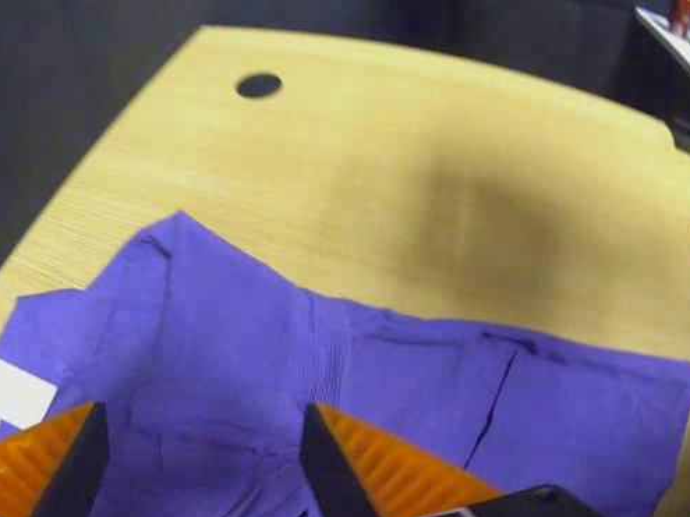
Between pixel (180, 434) and pixel (442, 112), the greater distance from the camera belongs to pixel (442, 112).
The distance separating pixel (442, 112) and the wooden table seen at (420, 163) is roughly 10 centimeters.
The depth of the wooden table seen at (420, 163) is 44 centimeters.
Pixel (386, 199) lies at roughly 41 centimeters from the camera.
The difference in camera distance, pixel (396, 27) minus pixel (318, 261), is 34 centimeters.
The distance between the lens and pixel (57, 358) is 29 centimeters.
The distance between the lens and pixel (505, 128) is 49 centimeters.
